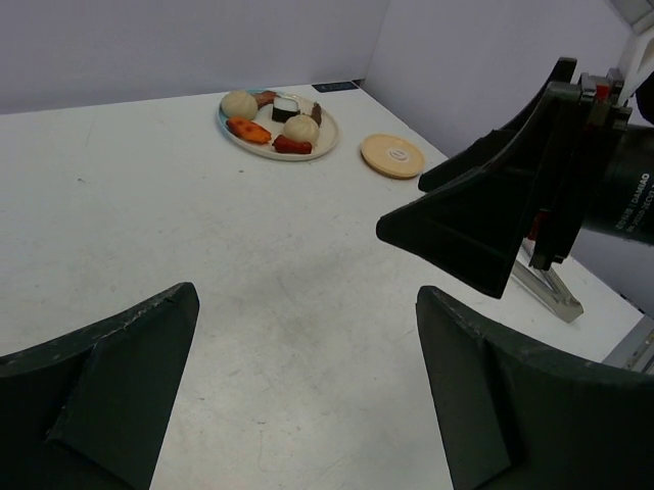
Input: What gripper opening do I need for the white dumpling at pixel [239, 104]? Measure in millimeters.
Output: About 55 mm
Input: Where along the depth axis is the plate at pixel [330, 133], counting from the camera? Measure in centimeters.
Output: About 70.9 cm
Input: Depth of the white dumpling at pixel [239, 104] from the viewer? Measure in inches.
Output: About 25.3 in
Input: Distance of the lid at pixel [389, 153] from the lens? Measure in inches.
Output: About 27.4 in
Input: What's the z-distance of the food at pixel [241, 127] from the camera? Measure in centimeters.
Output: About 62.0 cm
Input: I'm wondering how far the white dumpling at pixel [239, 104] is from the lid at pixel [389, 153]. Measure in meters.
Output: About 0.265 m
